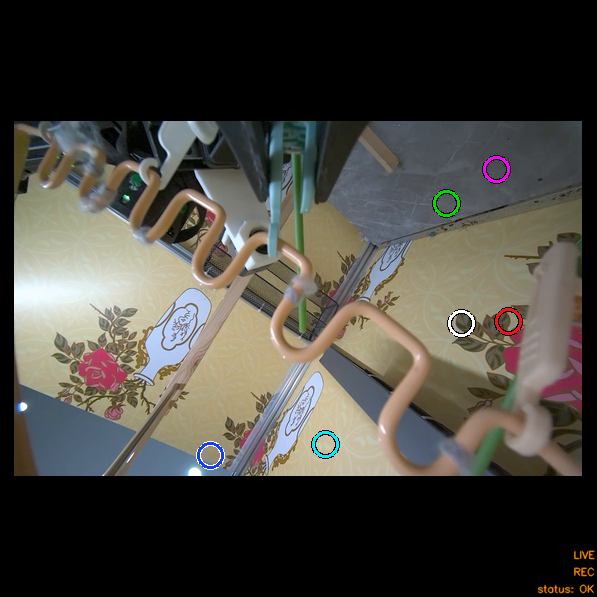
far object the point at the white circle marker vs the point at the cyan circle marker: The point at the cyan circle marker.
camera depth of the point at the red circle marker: 29.5 cm.
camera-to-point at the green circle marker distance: 41.3 cm.
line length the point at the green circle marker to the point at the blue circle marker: 98.5 cm.
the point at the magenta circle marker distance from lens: 31.6 cm.
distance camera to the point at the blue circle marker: 70.9 cm.
